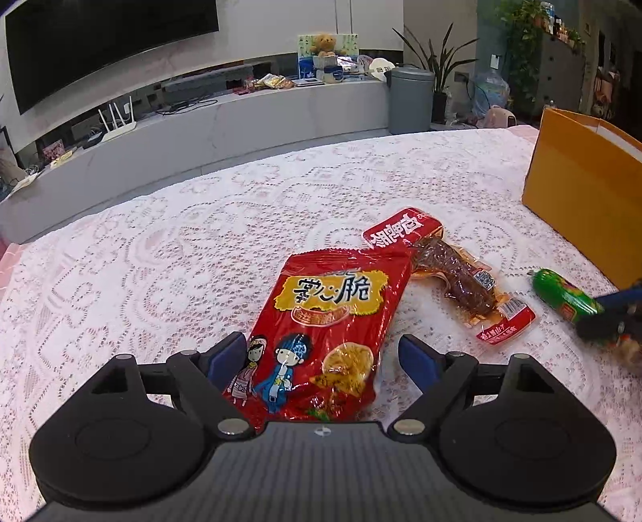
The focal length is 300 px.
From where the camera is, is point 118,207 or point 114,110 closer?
point 118,207

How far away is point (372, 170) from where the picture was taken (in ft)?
1.100

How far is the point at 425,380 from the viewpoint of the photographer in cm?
10.9

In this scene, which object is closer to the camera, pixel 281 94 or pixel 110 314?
pixel 110 314

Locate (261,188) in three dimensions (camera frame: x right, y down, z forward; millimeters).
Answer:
(-68, -88, 318)

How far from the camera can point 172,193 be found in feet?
1.077

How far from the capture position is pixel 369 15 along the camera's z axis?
1315 mm

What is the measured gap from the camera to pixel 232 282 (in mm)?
217

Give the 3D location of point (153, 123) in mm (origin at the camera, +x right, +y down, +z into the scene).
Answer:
(-787, -669, 1113)

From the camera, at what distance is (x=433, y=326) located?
0.179 m

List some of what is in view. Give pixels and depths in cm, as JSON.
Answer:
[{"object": "red chip bag", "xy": [325, 333], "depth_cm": 14.6}]

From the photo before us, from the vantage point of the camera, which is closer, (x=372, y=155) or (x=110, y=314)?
(x=110, y=314)

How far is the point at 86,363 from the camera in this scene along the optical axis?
16.3 centimetres

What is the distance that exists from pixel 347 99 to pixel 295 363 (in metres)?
1.585

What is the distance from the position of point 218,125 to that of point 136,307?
132.4 centimetres

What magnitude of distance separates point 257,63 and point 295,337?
172.3 centimetres

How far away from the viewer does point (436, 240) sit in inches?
8.48

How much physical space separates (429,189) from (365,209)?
3.29 inches
